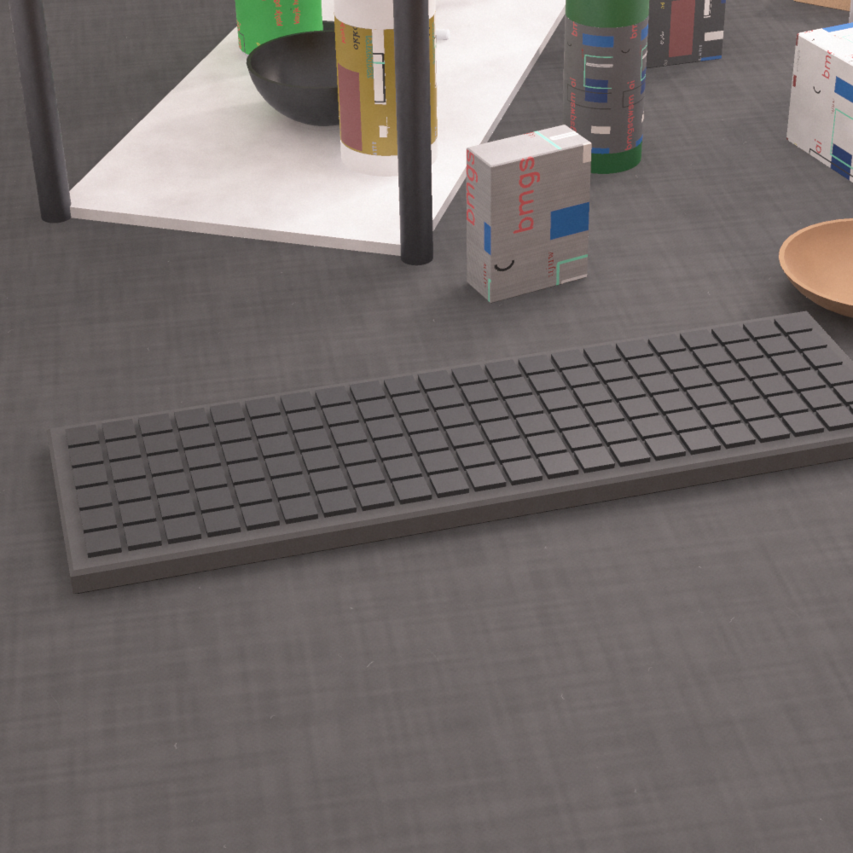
**Question:** Does the gap between the lens and the box at <527, 212> exceed 2000 millimeters?
**Answer:** no

**Question:** Depth reading at the spot at <728, 354>? [mm] Digits only.
**Answer:** 990

**Question:** closest to cam between the spot at <264, 55> and the spot at <547, 766>?
**Answer:** spot at <547, 766>

**Question:** Need depth of the spot at <614, 711> from the camera. [mm] Digits only.
**Answer:** 770

**Question:** Measure the straight-line distance from the spot at <614, 711> to the box at <527, 212>. [mm] Digits only.
**Answer:** 374

